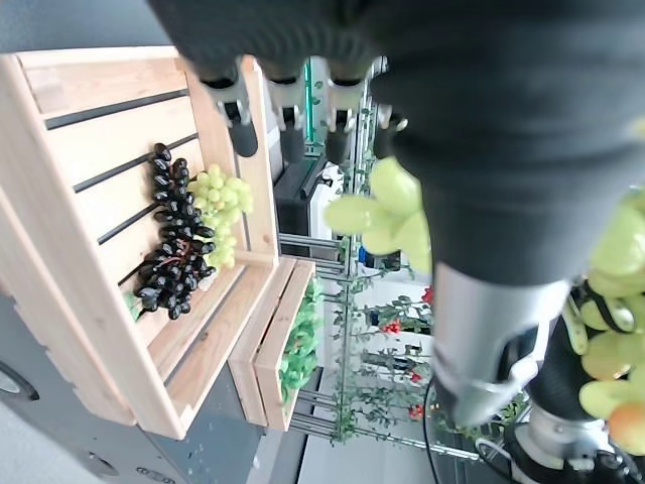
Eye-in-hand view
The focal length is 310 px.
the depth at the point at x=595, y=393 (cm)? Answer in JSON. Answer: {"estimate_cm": 19}
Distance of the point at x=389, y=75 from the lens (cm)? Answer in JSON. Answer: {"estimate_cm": 6}
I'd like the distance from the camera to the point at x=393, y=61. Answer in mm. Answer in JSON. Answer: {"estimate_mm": 56}
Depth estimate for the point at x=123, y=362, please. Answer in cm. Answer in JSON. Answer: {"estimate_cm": 27}
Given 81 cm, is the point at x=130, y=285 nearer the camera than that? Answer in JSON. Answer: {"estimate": true}
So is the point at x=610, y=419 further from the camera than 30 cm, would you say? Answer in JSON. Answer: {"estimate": false}
